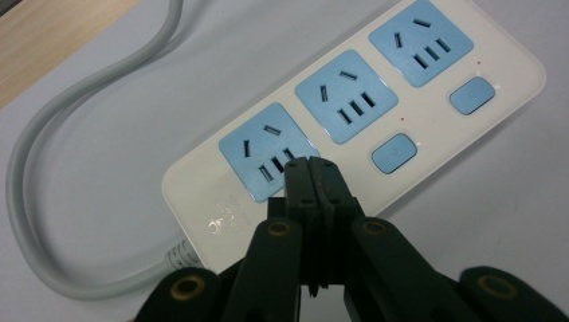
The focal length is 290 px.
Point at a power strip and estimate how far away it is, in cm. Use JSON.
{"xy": [393, 102], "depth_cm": 12.6}
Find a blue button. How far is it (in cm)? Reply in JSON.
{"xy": [396, 152], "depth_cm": 12.2}
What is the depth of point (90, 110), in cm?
17.9
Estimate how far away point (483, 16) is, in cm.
13.3
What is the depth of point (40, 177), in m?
0.173
